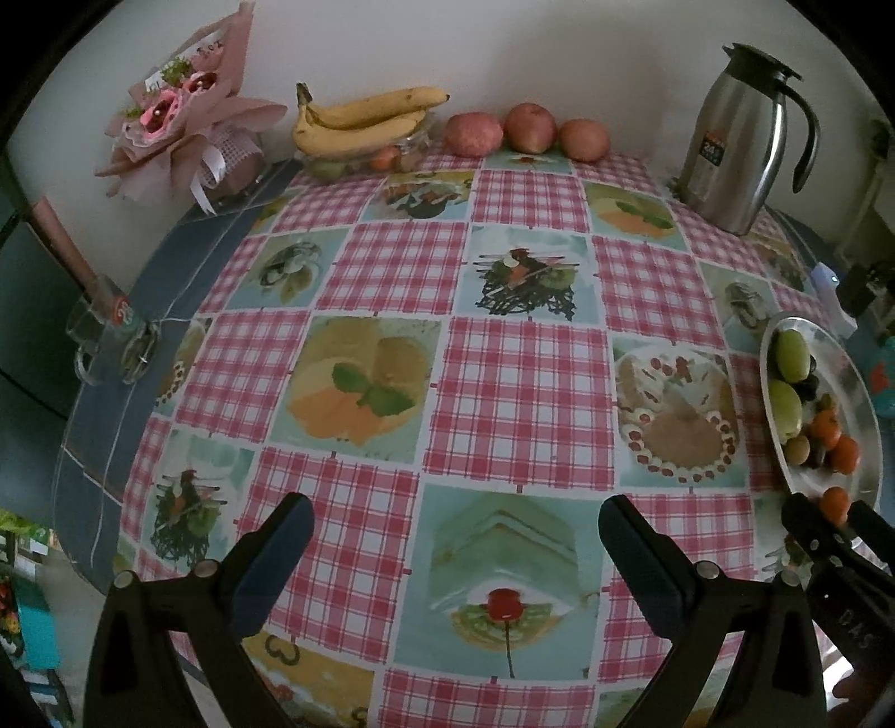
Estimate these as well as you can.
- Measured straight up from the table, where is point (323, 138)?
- roughly 7.0 centimetres
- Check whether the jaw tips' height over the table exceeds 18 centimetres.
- no
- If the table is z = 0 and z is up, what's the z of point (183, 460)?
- roughly 0.0 centimetres
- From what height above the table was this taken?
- roughly 20.8 centimetres
